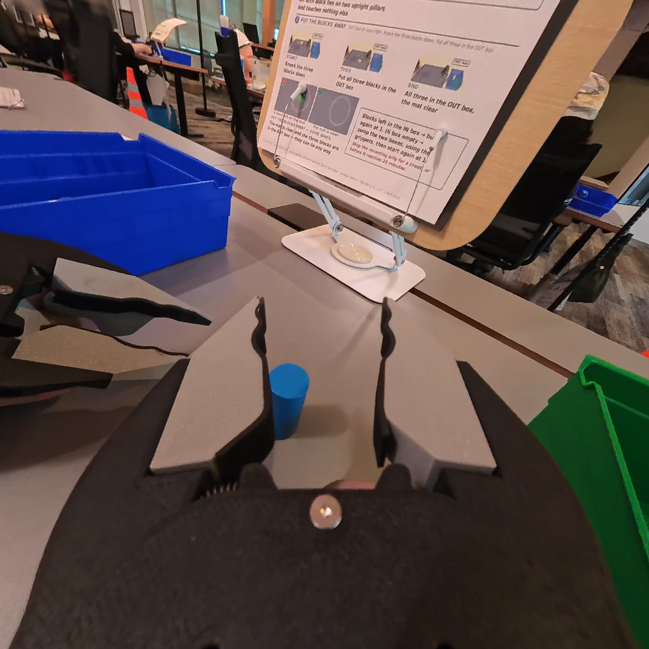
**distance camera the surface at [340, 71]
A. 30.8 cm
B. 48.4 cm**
A.

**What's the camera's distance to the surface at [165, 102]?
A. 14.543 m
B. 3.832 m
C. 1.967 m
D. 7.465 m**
B.

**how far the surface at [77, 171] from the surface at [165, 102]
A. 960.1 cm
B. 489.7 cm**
B.

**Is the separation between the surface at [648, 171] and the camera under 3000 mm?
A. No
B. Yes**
B.

